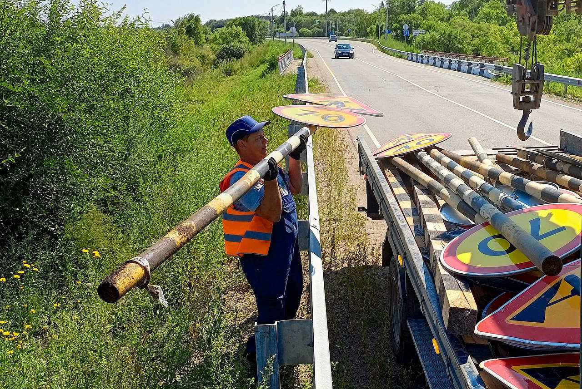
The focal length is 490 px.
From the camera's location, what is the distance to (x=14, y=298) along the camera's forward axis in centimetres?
498

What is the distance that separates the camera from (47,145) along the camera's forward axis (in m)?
6.13

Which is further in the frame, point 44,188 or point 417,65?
point 417,65

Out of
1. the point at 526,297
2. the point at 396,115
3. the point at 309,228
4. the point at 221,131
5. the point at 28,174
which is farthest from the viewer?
the point at 396,115

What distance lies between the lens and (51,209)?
6.42m

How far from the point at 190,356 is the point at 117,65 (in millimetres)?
6016

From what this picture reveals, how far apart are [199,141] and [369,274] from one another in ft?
22.1

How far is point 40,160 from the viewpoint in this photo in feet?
20.0

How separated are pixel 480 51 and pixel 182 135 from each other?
1750 inches

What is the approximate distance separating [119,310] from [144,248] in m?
0.97

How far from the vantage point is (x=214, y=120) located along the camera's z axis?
13.8m

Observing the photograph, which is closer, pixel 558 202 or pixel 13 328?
pixel 558 202

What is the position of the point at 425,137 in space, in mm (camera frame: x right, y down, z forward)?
(1524, -647, 5523)

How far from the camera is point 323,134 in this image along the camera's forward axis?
38.9 feet

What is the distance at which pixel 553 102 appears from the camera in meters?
16.7

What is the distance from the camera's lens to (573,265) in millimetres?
2209

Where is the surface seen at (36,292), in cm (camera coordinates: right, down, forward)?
(-259, 100, 496)

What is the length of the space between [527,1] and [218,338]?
390 cm

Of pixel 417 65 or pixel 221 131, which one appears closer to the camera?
pixel 221 131

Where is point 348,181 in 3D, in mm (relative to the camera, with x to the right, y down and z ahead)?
(986, -228, 8445)

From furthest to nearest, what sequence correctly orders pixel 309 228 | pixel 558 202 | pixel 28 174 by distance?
1. pixel 28 174
2. pixel 309 228
3. pixel 558 202

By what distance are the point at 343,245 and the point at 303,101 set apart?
5.83 feet

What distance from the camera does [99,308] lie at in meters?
4.28
